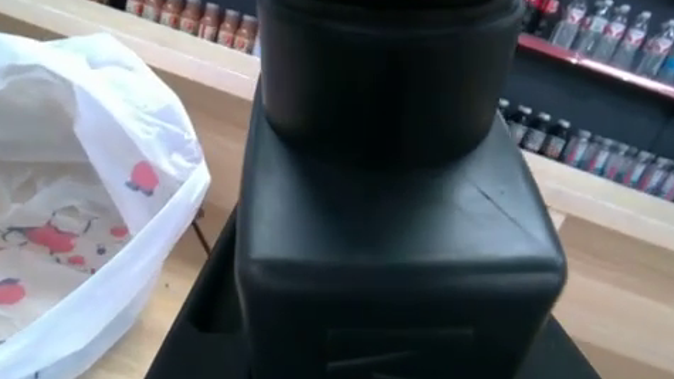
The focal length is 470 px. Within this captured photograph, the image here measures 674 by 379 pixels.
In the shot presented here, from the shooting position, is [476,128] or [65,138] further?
[65,138]

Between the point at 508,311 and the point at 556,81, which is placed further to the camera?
the point at 556,81

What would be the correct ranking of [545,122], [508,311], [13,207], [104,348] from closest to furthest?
[508,311]
[104,348]
[13,207]
[545,122]

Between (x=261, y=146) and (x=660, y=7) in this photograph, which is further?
(x=660, y=7)

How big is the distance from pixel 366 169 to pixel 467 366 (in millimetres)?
29

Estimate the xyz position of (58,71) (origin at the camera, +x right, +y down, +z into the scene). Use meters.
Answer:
(-0.201, -0.085, 0.328)

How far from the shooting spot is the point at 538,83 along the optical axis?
71.87 inches

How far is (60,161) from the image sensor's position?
0.438 metres

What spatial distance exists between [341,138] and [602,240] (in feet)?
1.598

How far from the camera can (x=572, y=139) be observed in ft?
5.585

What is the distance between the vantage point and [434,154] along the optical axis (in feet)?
0.204

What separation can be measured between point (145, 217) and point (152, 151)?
0.219 ft

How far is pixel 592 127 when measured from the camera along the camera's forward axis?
1.840 m

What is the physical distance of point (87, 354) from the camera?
0.845 ft

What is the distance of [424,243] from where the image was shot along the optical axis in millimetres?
55

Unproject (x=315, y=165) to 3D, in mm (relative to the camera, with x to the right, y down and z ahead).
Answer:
(-3, -3, 63)

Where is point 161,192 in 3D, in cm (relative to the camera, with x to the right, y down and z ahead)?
(-13.2, 0.3, 34.3)

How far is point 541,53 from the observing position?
70.34 inches

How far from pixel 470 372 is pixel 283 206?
0.108 feet

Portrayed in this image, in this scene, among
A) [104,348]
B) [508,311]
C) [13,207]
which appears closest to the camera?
[508,311]

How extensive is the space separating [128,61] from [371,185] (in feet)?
1.093

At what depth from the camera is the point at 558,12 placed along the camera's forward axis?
5.839 ft

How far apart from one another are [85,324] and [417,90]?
0.248m
